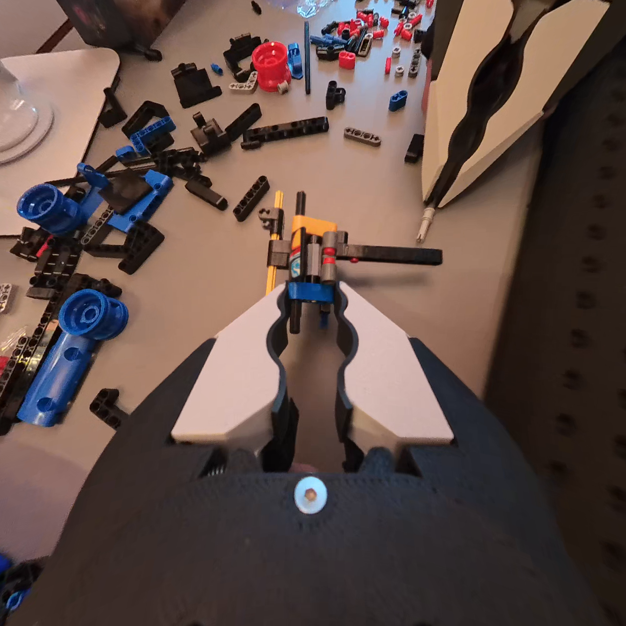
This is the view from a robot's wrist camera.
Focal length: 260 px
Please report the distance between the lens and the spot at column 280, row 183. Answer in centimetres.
About 20.6cm.
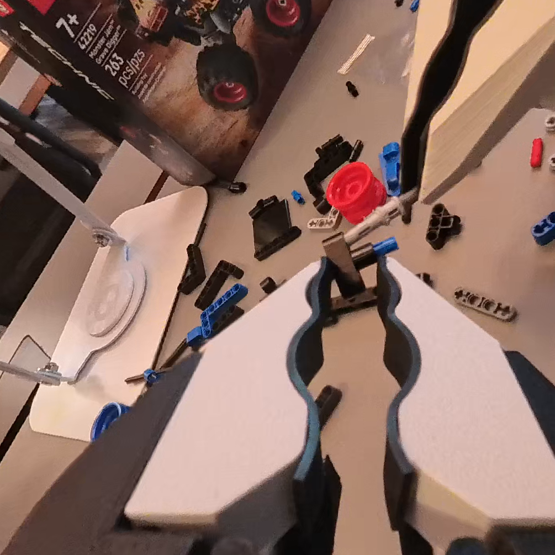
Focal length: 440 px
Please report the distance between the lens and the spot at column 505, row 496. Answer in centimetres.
About 5.8cm.
